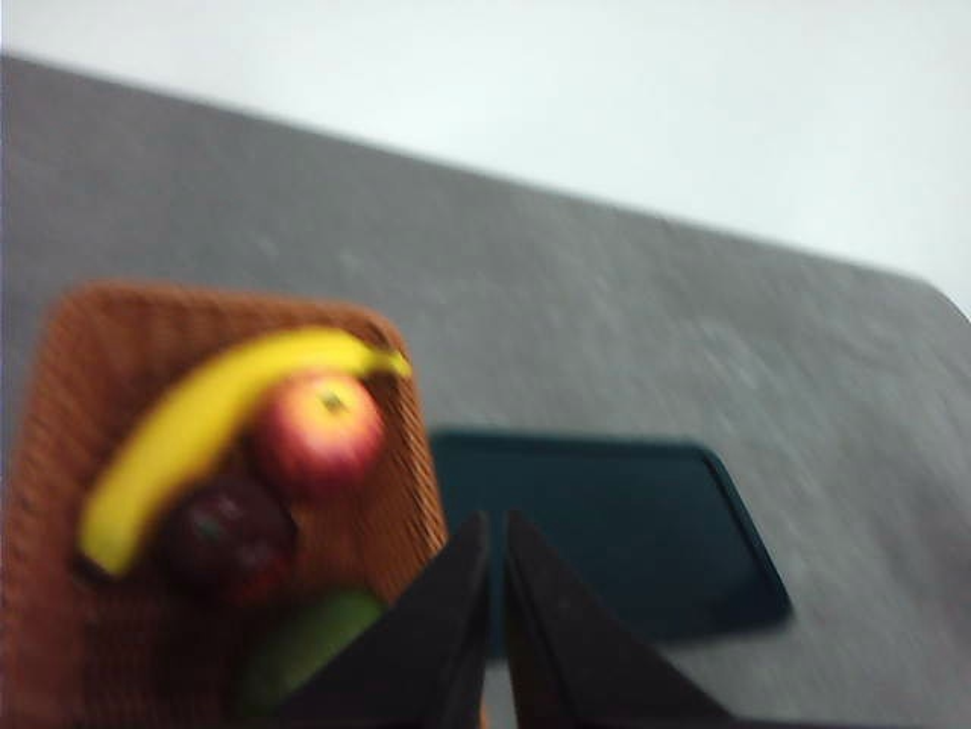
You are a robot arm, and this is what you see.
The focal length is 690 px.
Prompt: Calling sorted(objects, key=lambda o: o.y) on pixel coordinates with y pointing down, which is last, the dark red fruit near 228,539 or the red-orange apple near 319,429?
Response: the dark red fruit

Prompt: If the gripper moved sideways into the banana near 179,439, which side of the gripper, left or right, would lead into the contact, as the camera sees it?
Response: left

Prompt: From the camera's view, if a tape measure were pulled out from the dark red fruit near 228,539 to reach the gripper, which way would it extend, left or right?
Response: right

Prompt: Which half of the photo could be discarded by mistake without losing the dark red fruit near 228,539, right or left?
Response: right

Prompt: After a vertical flip (top swapped with bottom), which half of the image would the part of the wicker basket near 123,653 be in, right or left?
Response: left

